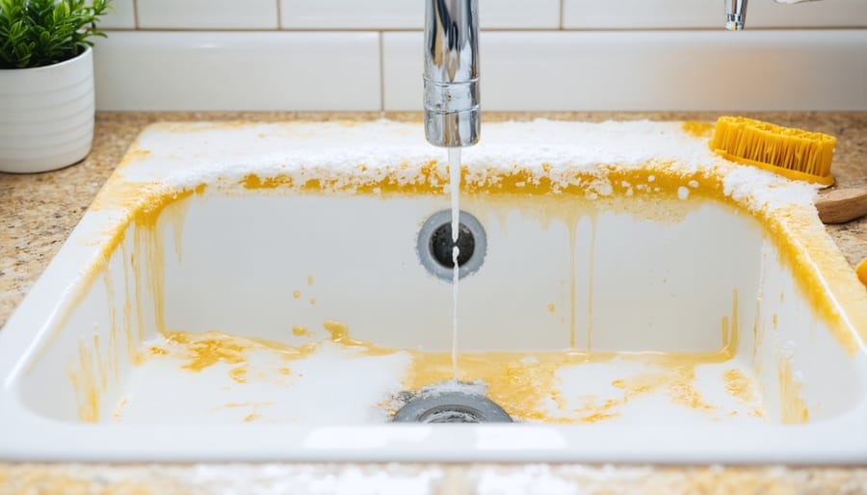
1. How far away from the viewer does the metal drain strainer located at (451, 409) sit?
Around 1.372m.
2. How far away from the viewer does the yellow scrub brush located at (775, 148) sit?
Around 1.419m.
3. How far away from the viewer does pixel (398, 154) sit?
Around 1.466m.
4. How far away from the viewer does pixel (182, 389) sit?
Around 1.355m.
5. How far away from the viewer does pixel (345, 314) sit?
Around 1.470m.
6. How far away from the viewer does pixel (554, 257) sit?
Around 1.461m.
